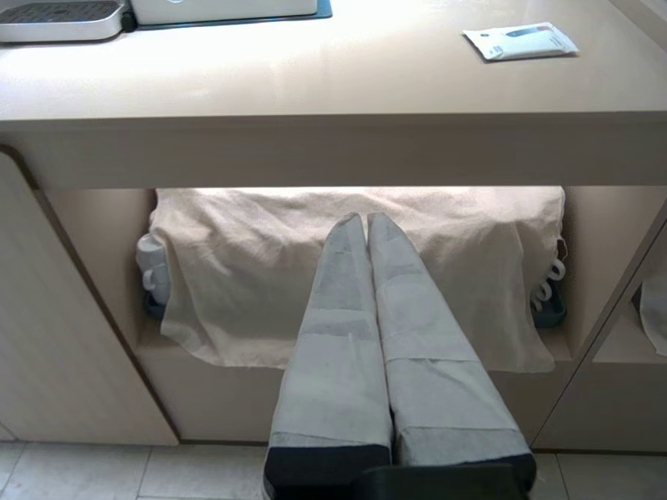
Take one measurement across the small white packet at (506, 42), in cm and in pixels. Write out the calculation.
Actual size ~ 12.8 cm
Edges: (473, 46), (569, 37)
Size in pixels = sqrt((569 - 473)**2 + (46 - 37)**2) = 96 px
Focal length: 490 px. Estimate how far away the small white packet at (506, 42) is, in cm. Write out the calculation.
Depth = focal length * actual size / size in pixels = 490 * 12.8 / 96 = 65.3 cm
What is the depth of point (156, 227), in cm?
88.5
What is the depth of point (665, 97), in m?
0.536
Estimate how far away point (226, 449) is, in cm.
119.5
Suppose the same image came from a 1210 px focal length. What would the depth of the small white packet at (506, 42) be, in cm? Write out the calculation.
Depth = focal length * actual size / size in pixels = 1210 * 12.8 / 96 = 161.3 cm
